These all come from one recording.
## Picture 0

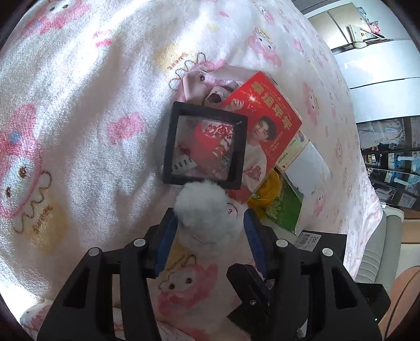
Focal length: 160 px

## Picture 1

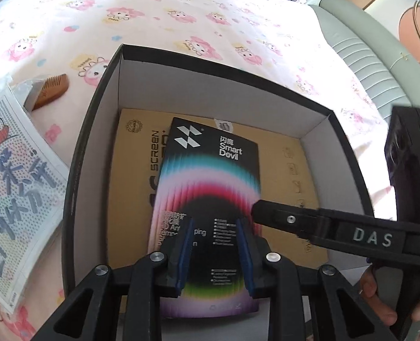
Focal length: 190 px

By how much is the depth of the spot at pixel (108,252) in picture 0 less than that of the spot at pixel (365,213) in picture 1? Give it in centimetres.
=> 11.2 cm
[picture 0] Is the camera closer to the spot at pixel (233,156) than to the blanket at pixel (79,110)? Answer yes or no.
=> no
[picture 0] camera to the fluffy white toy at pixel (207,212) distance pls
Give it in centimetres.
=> 12.0 cm
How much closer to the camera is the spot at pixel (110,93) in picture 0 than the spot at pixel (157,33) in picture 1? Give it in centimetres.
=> 18.8 cm
